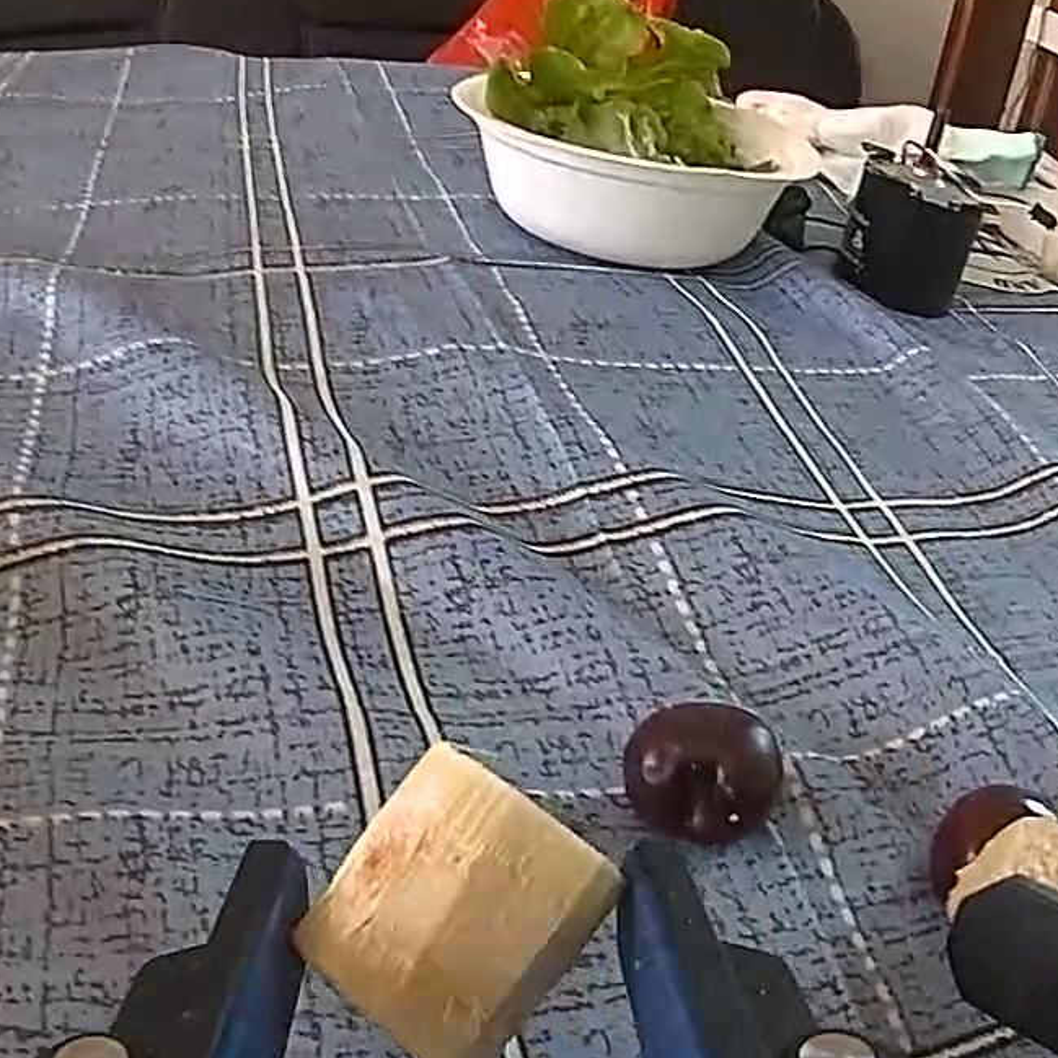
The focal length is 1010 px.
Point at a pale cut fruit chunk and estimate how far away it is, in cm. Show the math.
Location: (465, 895)
Endpoints: (373, 1021), (537, 805)
Apparent size = √((537 - 373)² + (1021 - 805)²) = 271 px
Actual size ≈ 3.0 cm
Depth = focal length × actual size / apparent size = 1010 × 3.0 / 271 = 11.2 cm
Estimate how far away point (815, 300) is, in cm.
36.1
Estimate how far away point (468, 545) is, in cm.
22.6
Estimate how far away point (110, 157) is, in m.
0.417
